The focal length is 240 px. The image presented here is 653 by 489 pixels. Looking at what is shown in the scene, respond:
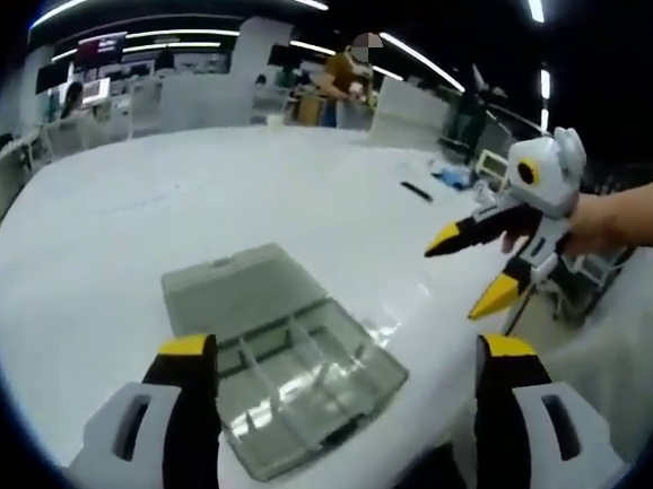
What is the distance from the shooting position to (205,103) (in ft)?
2.904

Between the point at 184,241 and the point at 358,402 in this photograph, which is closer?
the point at 358,402

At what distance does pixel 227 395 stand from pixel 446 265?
0.414 metres

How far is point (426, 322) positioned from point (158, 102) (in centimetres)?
125.3

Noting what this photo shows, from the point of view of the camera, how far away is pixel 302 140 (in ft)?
3.037

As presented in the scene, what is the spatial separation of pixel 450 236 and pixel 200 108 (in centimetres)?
116.6

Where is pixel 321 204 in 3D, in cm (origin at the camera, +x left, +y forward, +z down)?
(1.1, 50.6, -8.4)

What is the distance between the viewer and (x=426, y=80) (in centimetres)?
382.7

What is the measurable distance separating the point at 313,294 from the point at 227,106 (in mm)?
1125

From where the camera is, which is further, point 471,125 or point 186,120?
point 471,125

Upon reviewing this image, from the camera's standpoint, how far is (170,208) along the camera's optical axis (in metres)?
0.388

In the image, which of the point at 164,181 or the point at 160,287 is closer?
the point at 160,287

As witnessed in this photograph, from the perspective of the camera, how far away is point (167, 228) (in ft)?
1.125

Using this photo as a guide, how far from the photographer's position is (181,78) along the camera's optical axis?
73.4 cm

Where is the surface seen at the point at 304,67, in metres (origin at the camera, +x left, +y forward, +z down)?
(0.470, 3.537, -3.250)

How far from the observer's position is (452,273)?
400 millimetres

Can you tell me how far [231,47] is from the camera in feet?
9.860

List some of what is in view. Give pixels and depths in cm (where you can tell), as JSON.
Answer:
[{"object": "white table", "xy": [140, 233], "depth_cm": 31.7}, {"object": "person", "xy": [339, 75]}, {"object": "clear plastic compartment box", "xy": [301, 391]}]
